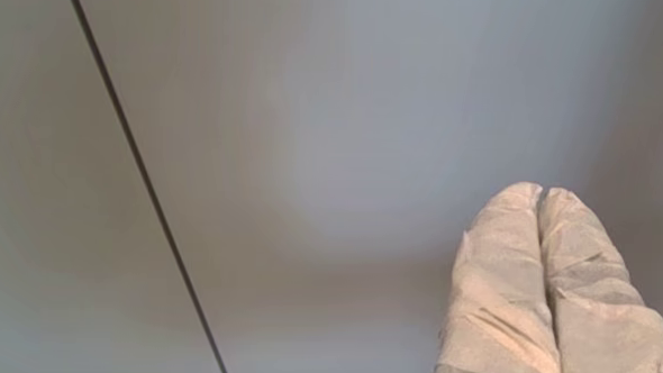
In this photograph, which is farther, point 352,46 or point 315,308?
point 315,308

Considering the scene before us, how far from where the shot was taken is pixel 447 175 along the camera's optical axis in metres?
0.556

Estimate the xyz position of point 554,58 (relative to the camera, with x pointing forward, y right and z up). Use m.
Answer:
(0.492, 0.152, 0.088)

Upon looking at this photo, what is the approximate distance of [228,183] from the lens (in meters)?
0.553

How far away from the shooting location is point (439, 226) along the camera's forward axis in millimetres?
589

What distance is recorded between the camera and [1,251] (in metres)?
0.586

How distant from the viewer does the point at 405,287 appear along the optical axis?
2.080 ft

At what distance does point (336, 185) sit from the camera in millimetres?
558

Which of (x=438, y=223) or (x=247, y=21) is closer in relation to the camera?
(x=247, y=21)

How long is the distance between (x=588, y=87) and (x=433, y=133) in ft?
0.379

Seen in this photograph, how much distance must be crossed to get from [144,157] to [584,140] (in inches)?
12.40

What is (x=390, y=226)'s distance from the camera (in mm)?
587

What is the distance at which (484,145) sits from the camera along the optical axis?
53.8 centimetres

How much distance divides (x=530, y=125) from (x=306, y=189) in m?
0.172

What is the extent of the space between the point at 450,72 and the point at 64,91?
0.242 meters

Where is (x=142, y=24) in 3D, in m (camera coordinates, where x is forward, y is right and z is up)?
(0.472, -0.108, 0.095)

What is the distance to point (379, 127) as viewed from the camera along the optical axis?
0.524 meters

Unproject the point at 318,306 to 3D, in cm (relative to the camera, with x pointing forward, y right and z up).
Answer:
(64.5, -1.0, -10.4)

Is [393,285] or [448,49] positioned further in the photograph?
[393,285]

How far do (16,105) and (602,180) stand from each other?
0.414 metres

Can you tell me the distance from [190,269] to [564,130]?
31.1 centimetres
